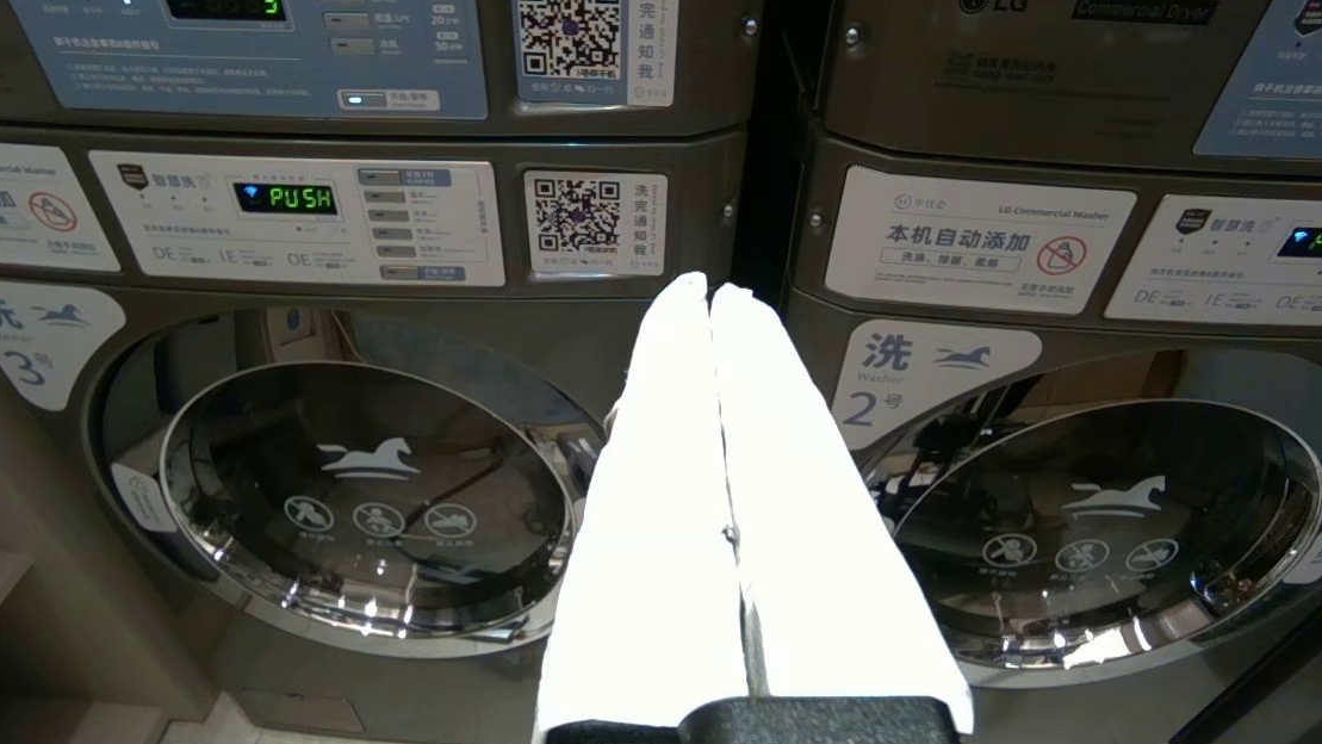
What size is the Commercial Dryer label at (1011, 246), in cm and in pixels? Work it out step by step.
True size ≈ 19.4 cm
Edges: (834, 230), (1107, 255)
Apparent size = √((1107 - 834)² + (255 - 230)²) = 274 px
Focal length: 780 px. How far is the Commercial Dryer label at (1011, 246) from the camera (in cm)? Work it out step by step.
Depth = focal length · true size / apparent size = 780 · 19.4 / 274 = 55.2 cm
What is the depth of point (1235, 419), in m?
0.677
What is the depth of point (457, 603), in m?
0.918
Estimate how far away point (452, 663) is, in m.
0.979
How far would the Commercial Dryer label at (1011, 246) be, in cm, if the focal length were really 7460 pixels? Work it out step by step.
Depth = focal length · true size / apparent size = 7460 · 19.4 / 274 = 528.2 cm
